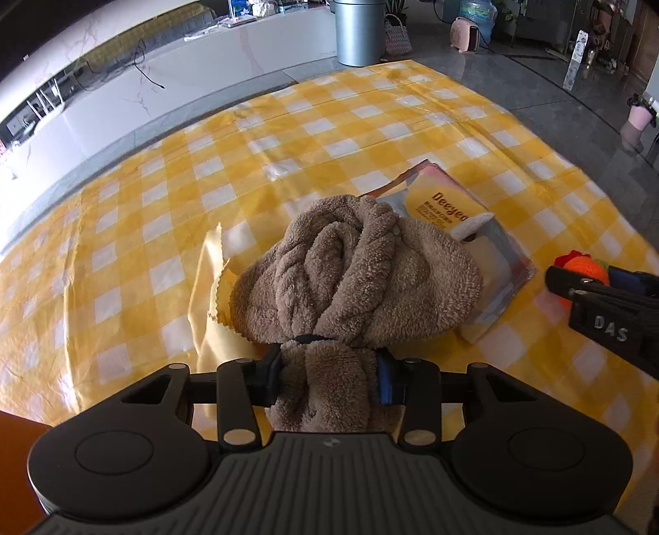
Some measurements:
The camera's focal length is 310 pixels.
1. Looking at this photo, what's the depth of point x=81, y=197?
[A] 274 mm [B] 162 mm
[A]
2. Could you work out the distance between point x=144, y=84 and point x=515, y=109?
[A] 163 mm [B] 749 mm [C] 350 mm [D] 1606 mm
[D]
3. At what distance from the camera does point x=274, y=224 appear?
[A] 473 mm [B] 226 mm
[B]
